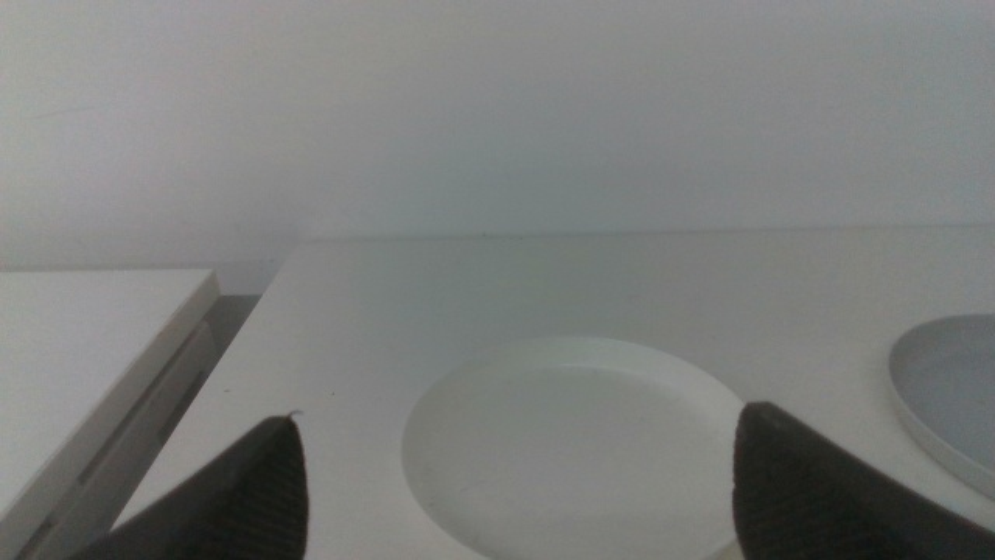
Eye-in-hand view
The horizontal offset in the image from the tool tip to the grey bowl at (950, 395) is 25 centimeters to the right.
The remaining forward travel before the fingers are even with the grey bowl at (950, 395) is 25 centimeters.
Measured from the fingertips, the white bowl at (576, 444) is 27 centimeters away.
